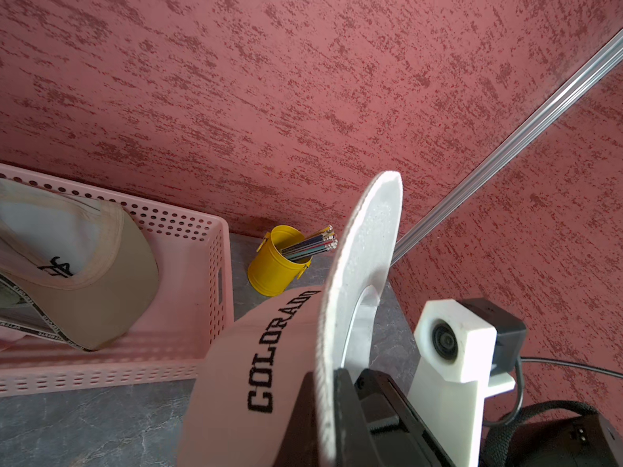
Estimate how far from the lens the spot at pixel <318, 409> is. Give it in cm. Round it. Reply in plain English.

The spot at pixel <318, 409> appears at a camera distance of 7 centimeters.

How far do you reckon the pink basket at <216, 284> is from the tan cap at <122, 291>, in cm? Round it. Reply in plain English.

The estimated distance from the tan cap at <122, 291> to the pink basket at <216, 284> is 13 centimeters.

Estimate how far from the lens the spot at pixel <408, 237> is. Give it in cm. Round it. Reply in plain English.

From the viewpoint of this photo, the spot at pixel <408, 237> is 87 centimeters away.

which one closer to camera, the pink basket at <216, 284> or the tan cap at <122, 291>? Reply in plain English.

In the comparison between the pink basket at <216, 284> and the tan cap at <122, 291>, the closer to the camera is the tan cap.

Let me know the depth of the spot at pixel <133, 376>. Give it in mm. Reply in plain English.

The spot at pixel <133, 376> appears at a camera distance of 348 millimeters.

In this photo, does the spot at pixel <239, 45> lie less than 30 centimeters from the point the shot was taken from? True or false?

False

